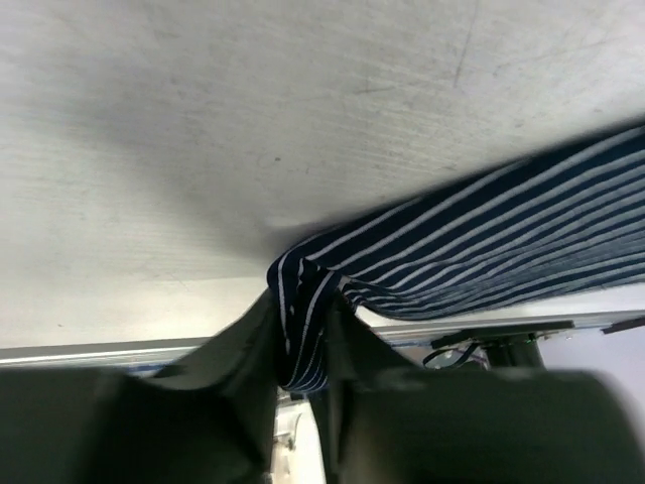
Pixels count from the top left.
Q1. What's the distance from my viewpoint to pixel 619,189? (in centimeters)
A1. Maybe 11.2cm.

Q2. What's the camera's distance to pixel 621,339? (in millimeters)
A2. 652mm from the camera.

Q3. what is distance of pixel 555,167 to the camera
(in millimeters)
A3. Estimated at 104mm.

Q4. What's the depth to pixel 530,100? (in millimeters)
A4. Looks like 83mm.

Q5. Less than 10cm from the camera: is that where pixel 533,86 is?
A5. Yep.

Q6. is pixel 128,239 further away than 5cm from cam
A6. Yep.

